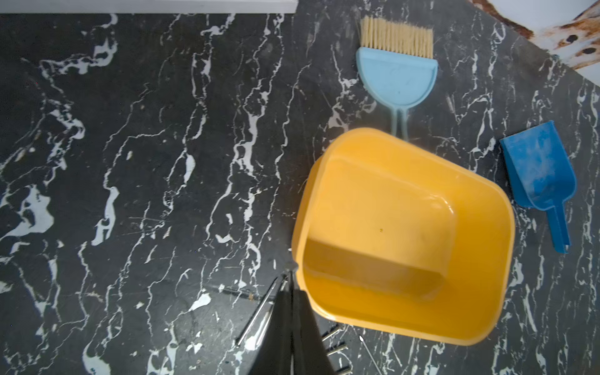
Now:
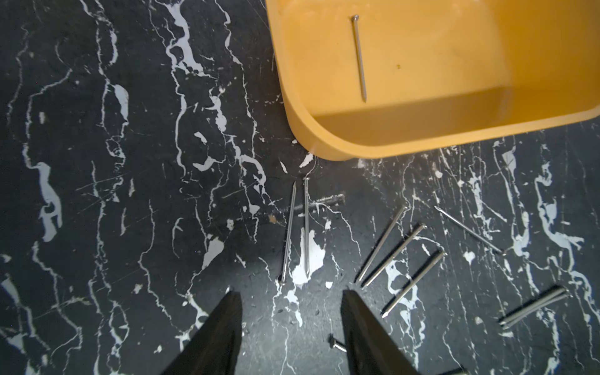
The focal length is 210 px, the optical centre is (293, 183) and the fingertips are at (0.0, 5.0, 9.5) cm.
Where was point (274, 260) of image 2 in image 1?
[239, 326]
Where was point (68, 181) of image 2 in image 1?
[126, 209]
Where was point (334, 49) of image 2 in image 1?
[345, 200]
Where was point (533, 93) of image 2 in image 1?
[452, 293]
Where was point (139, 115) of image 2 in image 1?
[195, 184]
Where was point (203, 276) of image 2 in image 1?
[186, 316]
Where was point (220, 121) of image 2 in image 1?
[247, 213]
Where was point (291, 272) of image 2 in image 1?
[246, 339]
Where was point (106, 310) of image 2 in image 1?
[111, 311]
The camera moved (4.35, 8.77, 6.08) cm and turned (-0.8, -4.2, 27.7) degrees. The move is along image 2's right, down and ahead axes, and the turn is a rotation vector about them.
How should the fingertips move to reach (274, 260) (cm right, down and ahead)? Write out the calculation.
Same point in image 1: (239, 326)
Lens distortion: small, but non-square pixels can throw off triangulation
Estimated depth ≈ 16.1 cm
Right of the camera ≈ -1.5 cm
Down from the camera ≈ 5.5 cm
Offset = (right, down, depth) - fingertips = (-1.5, 5.5, 16.1) - (0.0, 5.0, 9.5) = (-1.5, 0.5, 6.6) cm
Between the fingers? no
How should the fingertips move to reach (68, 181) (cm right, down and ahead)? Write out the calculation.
Same point in image 1: (126, 209)
Lens distortion: small
Without the rotation = (126, 209) rotated by (0.8, 4.2, -27.7) degrees = (178, 272)
Parallax in x = 178 - 68 = 110 px
Pixels from centre = 178 - 293 = -115 px
Depth = (focal length × move right - pixels from centre × move ahead) / parallax = (210 × 4.35 - (-115) × 6.08) / 110 = (913.5 - (-699.2)) / 110 = 1612.7 / 110 = 14.7 cm
Right of the camera = (x - centre x) × depth / focal length = (68 - 293) × 14.7 / 210 = -15.8 cm
Down from the camera = (y - centre y) × depth / focal length = (181 - 183) × 14.7 / 210 = -0.1 cm
Offset = (right, down, depth) - fingertips = (-15.8, -0.1, 14.7) - (0.0, 5.0, 9.5) = (-15.8, -5.1, 5.2) cm
Between the fingers? no
